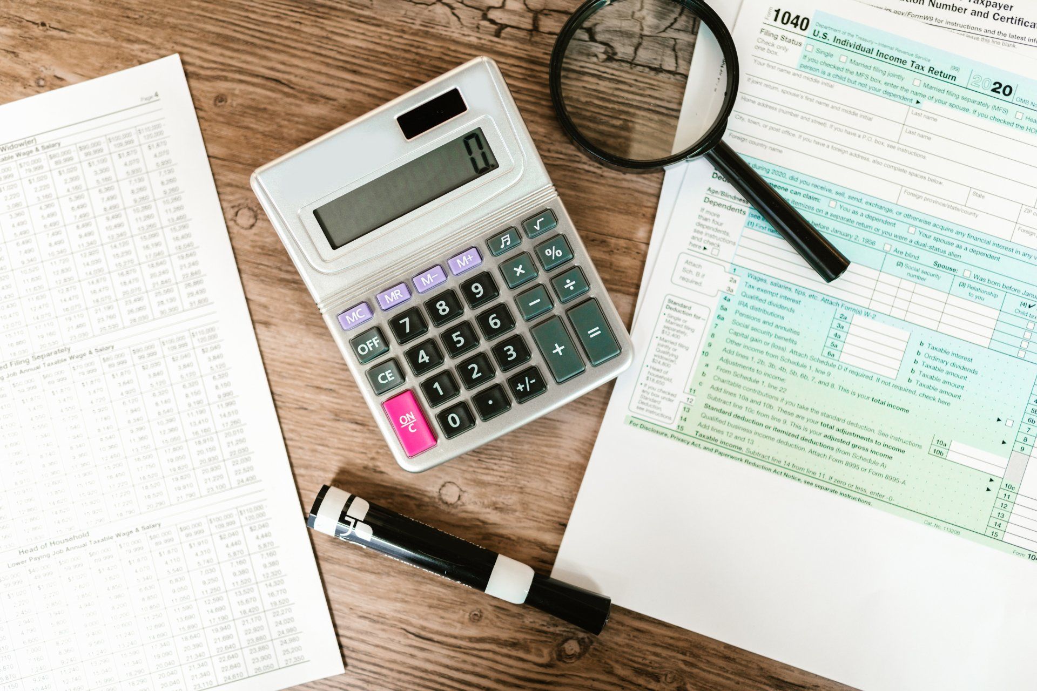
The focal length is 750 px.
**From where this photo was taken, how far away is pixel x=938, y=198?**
It's roughly 340 mm from the lens.

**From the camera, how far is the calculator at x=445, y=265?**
About 318 mm from the camera.

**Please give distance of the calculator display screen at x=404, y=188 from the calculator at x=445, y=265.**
It comes to 36 mm.

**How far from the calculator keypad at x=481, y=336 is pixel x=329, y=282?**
~68 mm

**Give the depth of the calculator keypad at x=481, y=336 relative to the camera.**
Maybe 318 mm.

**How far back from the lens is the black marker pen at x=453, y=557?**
It's roughly 329 mm from the lens.

